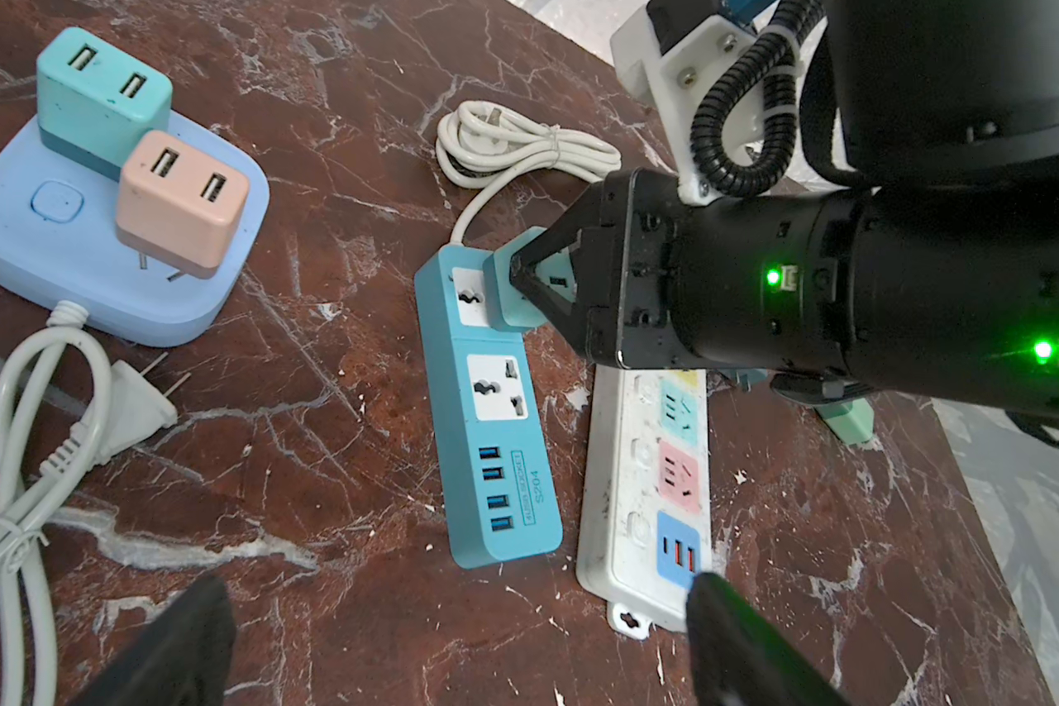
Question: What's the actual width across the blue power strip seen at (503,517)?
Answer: It's about 6 centimetres across.

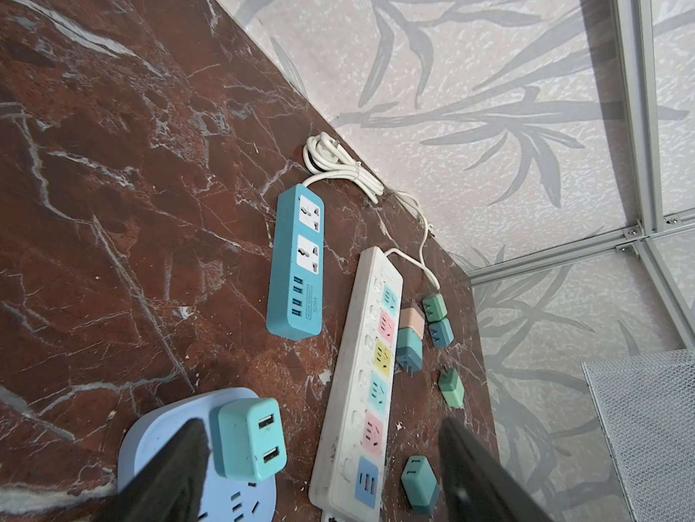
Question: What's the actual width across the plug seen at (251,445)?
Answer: It's about 4 centimetres across.

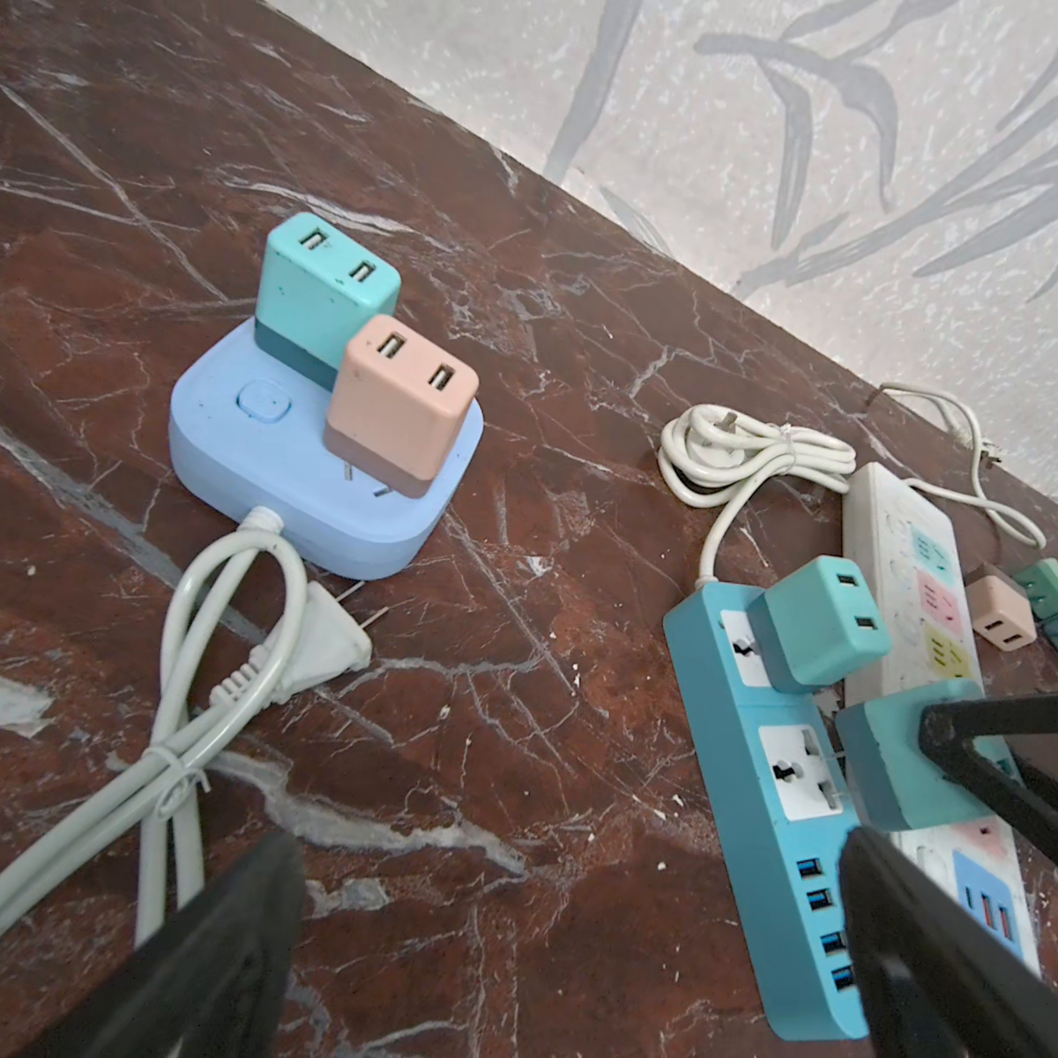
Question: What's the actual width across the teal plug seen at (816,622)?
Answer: It's about 5 centimetres across.

